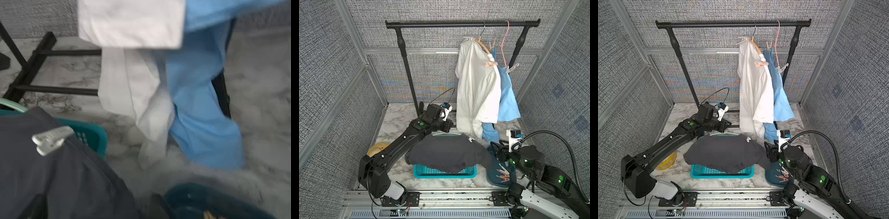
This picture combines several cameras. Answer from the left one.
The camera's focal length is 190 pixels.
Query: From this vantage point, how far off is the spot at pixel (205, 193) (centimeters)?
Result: approx. 32.8 centimeters
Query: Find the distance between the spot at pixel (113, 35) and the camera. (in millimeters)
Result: approx. 153 millimeters
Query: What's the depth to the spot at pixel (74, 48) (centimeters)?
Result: approx. 66.8 centimeters
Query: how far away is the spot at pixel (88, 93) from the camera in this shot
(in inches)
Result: approx. 20.9 inches
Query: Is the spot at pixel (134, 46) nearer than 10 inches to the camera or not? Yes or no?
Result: yes
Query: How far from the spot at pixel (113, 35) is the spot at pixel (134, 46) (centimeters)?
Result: approx. 2.0 centimeters
